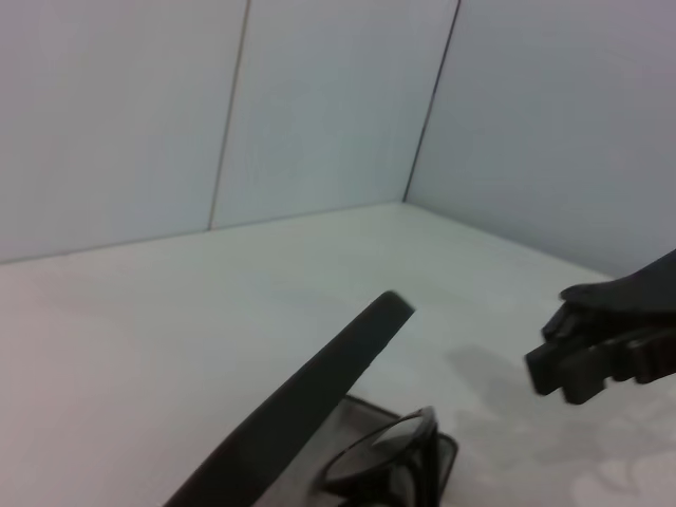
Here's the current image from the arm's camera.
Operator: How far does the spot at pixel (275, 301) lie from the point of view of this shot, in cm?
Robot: 45.8 cm
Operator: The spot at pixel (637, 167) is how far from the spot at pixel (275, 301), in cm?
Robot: 53.9 cm
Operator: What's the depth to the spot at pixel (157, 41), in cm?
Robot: 43.4 cm
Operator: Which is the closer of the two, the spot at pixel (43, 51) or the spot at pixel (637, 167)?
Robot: the spot at pixel (43, 51)
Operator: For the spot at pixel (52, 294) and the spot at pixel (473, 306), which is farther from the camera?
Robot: the spot at pixel (473, 306)
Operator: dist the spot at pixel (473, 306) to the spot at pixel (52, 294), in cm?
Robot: 33.3 cm
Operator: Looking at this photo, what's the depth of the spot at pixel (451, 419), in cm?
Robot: 36.3 cm
